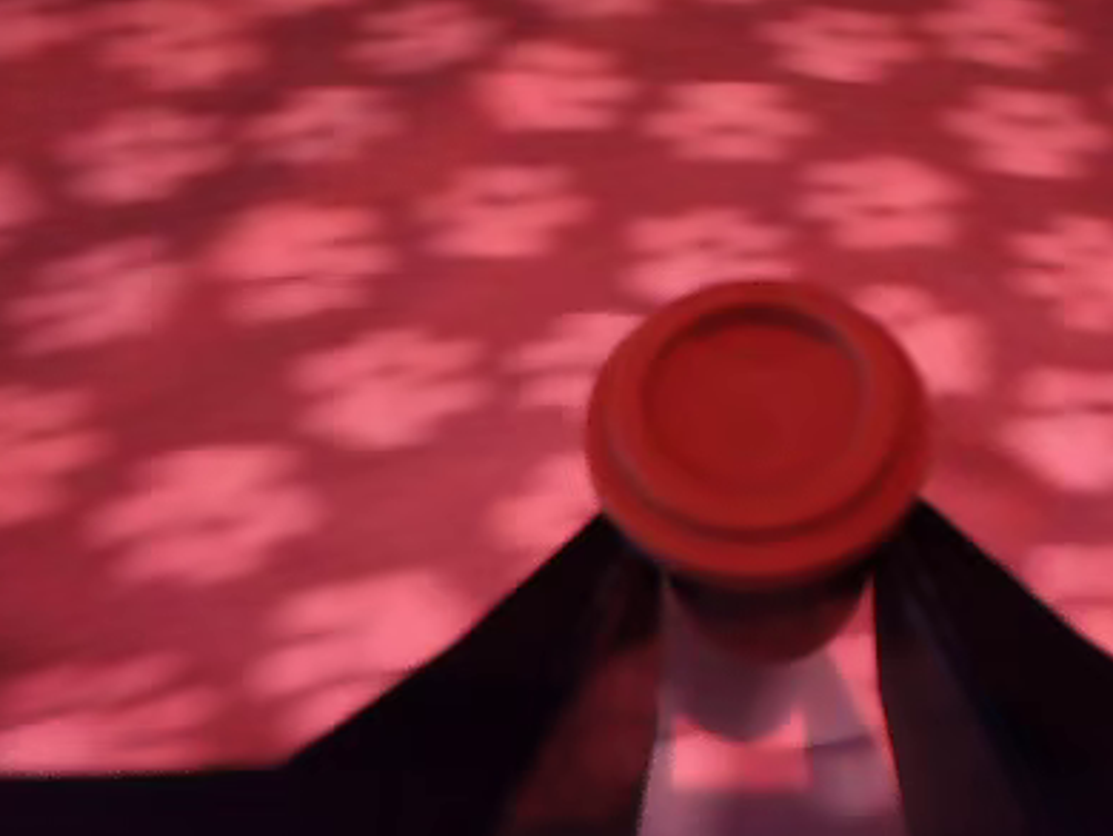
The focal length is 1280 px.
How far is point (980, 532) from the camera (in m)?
0.233
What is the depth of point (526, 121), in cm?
31.0
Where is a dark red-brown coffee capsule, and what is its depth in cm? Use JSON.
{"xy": [751, 429], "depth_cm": 10.5}
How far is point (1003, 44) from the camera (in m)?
0.328
